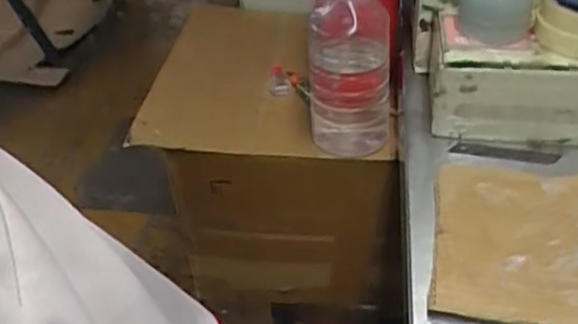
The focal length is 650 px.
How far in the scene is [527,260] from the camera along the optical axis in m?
0.49

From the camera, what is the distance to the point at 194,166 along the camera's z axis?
812 mm

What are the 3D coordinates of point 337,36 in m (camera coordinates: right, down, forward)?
(0.051, -0.133, 0.685)

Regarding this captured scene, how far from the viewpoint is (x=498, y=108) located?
60.9 cm

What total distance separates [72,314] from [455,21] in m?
0.55

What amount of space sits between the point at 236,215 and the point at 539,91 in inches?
16.61

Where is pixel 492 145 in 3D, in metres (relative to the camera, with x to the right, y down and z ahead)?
(0.202, -0.017, 0.631)

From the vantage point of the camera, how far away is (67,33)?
8.445 ft

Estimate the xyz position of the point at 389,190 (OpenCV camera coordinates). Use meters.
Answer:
(0.120, 0.035, 0.769)

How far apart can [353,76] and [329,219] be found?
0.719 ft

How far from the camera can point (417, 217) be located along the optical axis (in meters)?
0.56

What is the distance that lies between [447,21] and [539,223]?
0.24 m

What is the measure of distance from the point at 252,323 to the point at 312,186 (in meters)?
0.70

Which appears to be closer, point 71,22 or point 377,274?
point 377,274

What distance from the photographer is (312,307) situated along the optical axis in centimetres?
98.2

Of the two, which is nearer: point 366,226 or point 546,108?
point 546,108

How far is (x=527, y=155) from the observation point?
0.61m

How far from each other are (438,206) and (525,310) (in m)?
0.12

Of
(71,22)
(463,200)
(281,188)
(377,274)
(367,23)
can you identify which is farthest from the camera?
(71,22)

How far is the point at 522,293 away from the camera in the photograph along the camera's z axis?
475mm

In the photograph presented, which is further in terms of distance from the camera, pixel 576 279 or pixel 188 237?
pixel 188 237

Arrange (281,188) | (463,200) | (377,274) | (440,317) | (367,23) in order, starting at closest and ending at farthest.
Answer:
1. (440,317)
2. (463,200)
3. (367,23)
4. (281,188)
5. (377,274)

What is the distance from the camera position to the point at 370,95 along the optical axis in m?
0.72
